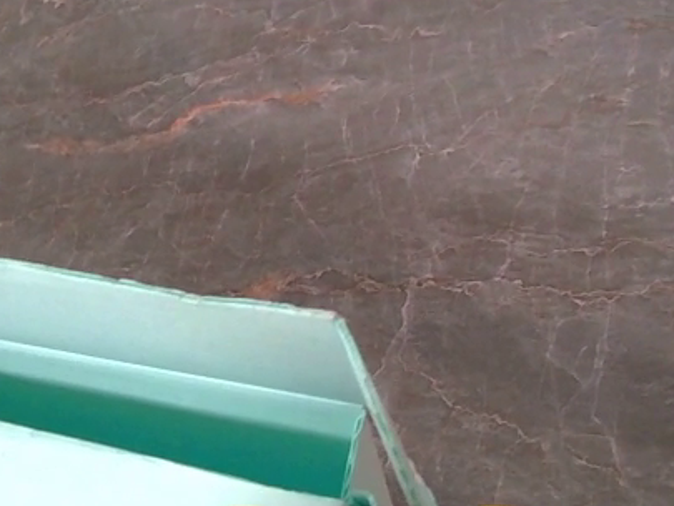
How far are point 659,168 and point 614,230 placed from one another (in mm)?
30

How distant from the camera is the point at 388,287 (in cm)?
24.7

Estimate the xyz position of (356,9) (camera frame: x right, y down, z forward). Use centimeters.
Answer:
(1.0, -12.0, 32.8)

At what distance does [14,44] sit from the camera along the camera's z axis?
420 mm

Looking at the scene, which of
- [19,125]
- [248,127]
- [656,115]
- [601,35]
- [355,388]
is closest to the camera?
[355,388]

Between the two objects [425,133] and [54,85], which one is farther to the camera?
[54,85]

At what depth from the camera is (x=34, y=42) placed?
41.3 cm

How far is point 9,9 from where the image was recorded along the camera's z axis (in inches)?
17.42

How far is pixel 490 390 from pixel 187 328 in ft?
0.43

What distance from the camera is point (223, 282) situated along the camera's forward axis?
0.28m

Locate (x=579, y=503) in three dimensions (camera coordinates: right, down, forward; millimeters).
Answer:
(73, 76, 188)

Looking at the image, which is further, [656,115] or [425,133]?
[425,133]

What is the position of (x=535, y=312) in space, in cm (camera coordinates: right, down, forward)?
(6.9, 2.1, 22.2)

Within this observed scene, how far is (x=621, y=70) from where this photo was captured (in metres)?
0.26

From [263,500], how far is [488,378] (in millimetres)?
122

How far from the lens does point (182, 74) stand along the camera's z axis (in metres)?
0.35

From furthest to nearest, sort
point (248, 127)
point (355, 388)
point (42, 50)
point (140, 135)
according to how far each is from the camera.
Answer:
point (42, 50) → point (140, 135) → point (248, 127) → point (355, 388)

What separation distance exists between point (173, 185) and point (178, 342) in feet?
0.67

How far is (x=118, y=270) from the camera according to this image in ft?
0.98

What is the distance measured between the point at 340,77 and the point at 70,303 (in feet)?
0.71

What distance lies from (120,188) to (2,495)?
8.53 inches

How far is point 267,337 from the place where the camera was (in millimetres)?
109

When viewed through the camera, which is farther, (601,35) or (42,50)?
(42,50)
